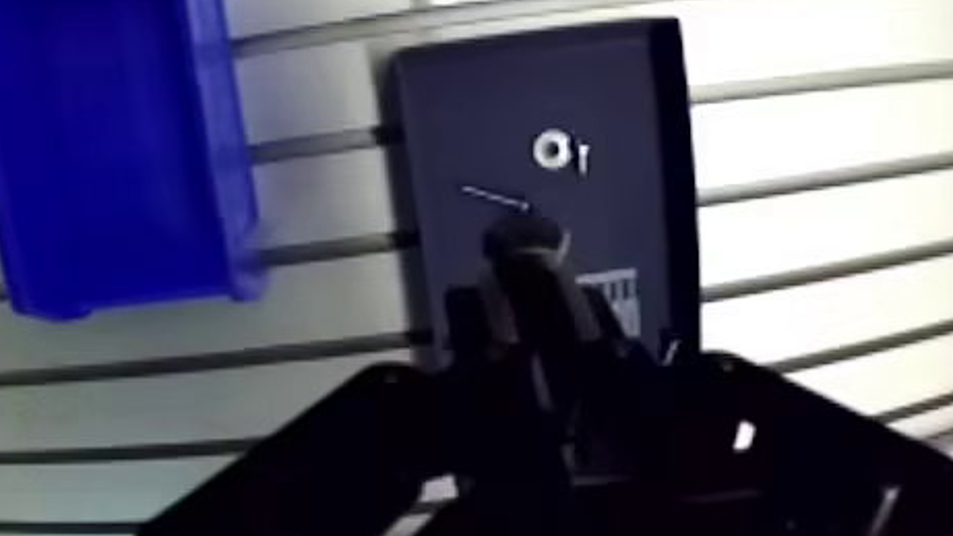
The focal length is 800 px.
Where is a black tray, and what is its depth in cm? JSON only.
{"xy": [635, 69], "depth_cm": 34.6}
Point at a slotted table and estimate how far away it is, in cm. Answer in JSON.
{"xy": [842, 46], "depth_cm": 34.3}
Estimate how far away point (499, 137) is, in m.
0.355
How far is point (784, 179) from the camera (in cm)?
36.4
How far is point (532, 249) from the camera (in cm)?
18.2
